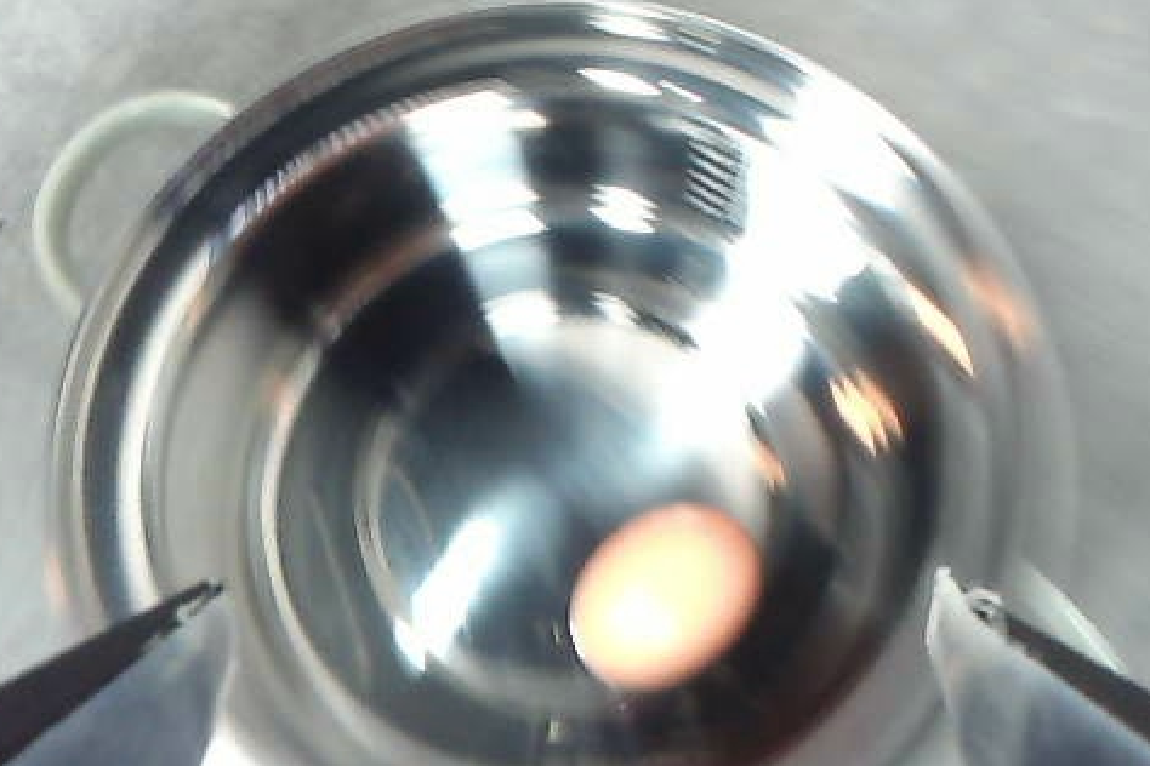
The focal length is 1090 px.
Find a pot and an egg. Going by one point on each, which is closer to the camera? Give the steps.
Pot: at (122, 379), depth: about 27.0 cm
Egg: at (658, 592), depth: about 33.8 cm
Compare the depths: 27.0 < 33.8
Closer to the camera: pot
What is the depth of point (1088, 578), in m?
0.38
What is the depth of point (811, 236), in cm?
27.5
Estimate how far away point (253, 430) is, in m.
0.31
